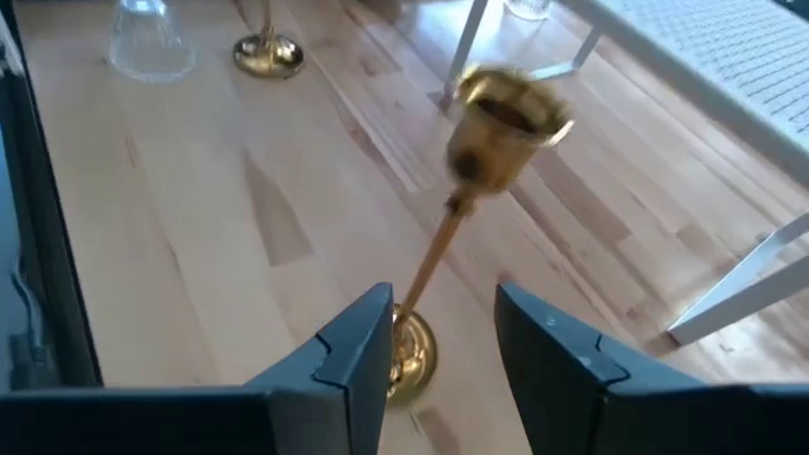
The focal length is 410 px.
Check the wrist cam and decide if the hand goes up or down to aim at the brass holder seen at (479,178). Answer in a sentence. Nudge it up.
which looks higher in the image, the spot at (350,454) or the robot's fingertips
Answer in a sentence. The robot's fingertips are higher in the image.
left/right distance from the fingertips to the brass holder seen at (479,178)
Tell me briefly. 0.9 cm to the right, roughly.
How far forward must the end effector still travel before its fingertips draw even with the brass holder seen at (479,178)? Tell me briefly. Around 1.9 cm to go.
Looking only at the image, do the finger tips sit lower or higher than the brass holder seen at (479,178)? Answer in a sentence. The finger tips are lower in the image.
